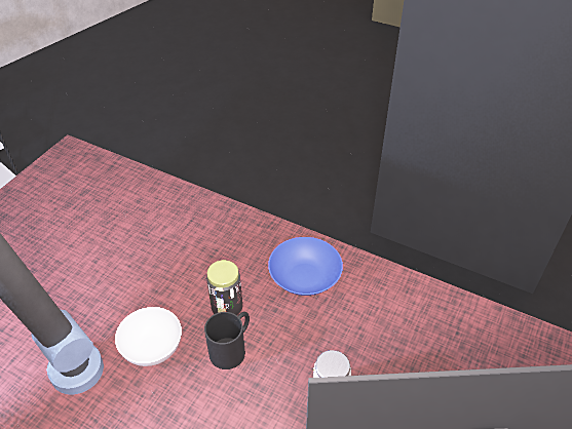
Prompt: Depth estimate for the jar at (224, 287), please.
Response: approx. 4.2 ft

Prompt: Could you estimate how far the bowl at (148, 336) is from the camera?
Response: approx. 4.4 ft

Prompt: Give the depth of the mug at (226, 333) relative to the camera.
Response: approx. 4.3 ft

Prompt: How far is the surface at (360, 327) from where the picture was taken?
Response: approx. 4.4 ft

